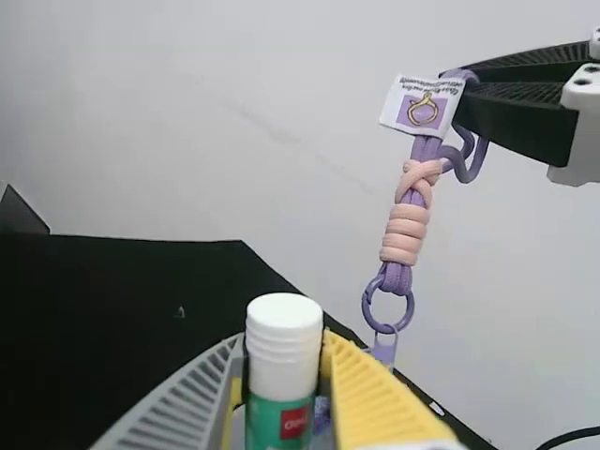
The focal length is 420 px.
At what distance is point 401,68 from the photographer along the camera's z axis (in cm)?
56.9

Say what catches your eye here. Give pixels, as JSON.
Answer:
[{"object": "braided strap", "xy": [408, 225]}, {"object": "glue stick", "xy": [282, 346]}]

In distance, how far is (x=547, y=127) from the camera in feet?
0.537

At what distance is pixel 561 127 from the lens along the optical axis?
16.0 cm

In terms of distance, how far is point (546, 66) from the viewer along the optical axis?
183 mm

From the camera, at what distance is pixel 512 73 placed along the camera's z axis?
0.633 feet
